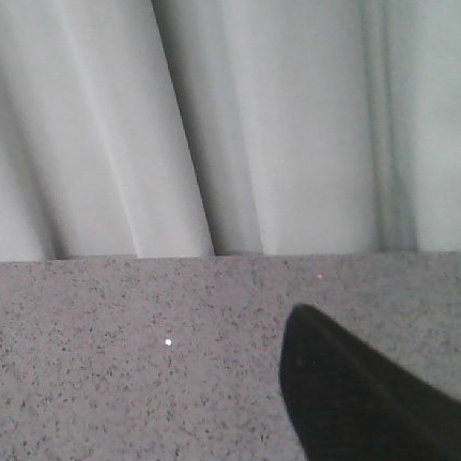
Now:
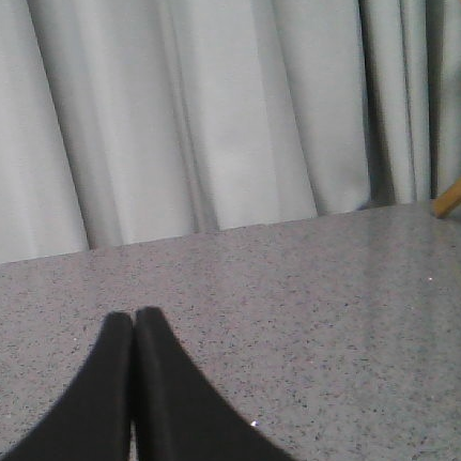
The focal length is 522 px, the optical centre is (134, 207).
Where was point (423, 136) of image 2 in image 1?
out of view
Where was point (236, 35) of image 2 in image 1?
out of view
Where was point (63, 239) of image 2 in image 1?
[176, 240]
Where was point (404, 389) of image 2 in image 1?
out of view
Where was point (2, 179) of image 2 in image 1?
[98, 156]
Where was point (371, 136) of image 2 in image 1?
out of view
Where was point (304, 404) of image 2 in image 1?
out of view
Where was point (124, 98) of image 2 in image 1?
[278, 50]
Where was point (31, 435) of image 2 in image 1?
on the gripper
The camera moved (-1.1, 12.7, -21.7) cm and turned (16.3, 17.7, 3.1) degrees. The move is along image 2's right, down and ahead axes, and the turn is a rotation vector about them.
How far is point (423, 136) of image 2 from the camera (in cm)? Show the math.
Same point in image 1: out of view, so can't triangulate
Depth by eye ≈ 66.9 cm
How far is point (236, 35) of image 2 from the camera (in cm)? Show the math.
Same point in image 1: out of view, so can't triangulate
Depth by eye ≈ 60.7 cm
